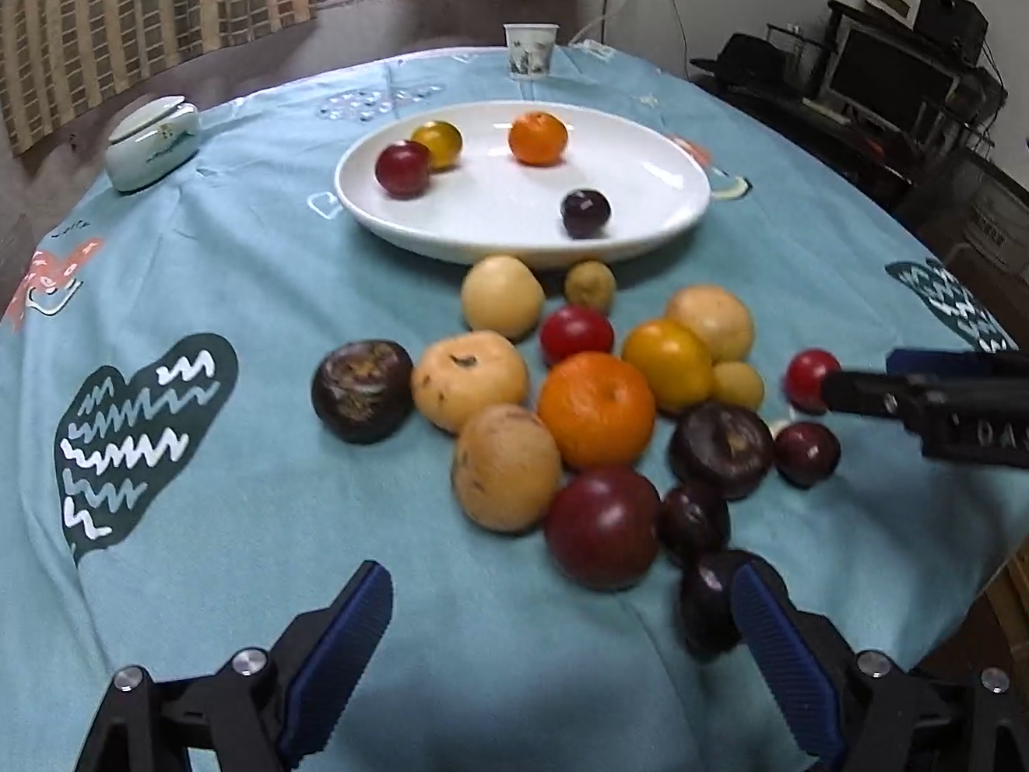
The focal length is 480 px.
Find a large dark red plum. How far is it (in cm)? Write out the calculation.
Location: (602, 528)
Opposite edges: (601, 467), (601, 591)
Apparent size = 591 - 467 = 124 px
Actual size ~ 4.0 cm
Depth = focal length * actual size / apparent size = 480 * 4.0 / 124 = 15.5 cm
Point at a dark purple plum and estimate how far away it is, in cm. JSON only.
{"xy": [585, 213], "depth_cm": 25.7}
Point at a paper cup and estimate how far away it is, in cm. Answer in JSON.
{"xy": [530, 50], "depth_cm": 47.7}
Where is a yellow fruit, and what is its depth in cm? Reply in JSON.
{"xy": [437, 143], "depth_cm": 29.1}
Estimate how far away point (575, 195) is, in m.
0.261
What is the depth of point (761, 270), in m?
0.284
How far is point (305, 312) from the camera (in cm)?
22.7
